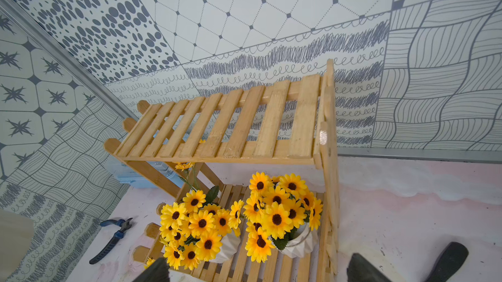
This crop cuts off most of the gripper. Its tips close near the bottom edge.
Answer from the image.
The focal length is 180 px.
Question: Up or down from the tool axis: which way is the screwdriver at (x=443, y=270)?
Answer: down

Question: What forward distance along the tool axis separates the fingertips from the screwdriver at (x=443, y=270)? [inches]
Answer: 4.5 inches

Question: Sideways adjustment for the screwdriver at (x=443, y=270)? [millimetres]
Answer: right 272 millimetres

